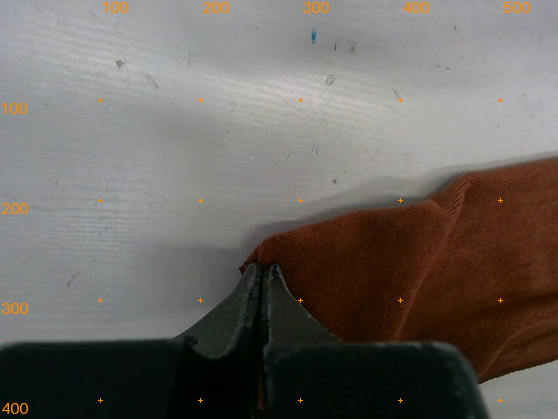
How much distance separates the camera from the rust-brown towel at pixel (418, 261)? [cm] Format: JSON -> {"answer_cm": 16.4}
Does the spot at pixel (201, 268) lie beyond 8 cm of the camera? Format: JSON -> {"answer": true}
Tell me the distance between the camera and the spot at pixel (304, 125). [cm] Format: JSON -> {"answer_cm": 15.1}
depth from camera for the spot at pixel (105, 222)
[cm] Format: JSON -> {"answer_cm": 14.1}
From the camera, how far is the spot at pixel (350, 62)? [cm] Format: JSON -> {"answer_cm": 14.8}
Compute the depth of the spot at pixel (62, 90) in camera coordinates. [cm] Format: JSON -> {"answer_cm": 12.4}
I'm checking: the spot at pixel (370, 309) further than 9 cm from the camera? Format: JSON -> {"answer": true}
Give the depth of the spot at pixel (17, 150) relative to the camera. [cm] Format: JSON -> {"answer_cm": 12.6}
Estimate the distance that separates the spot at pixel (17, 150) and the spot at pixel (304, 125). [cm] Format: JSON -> {"answer_cm": 11.3}
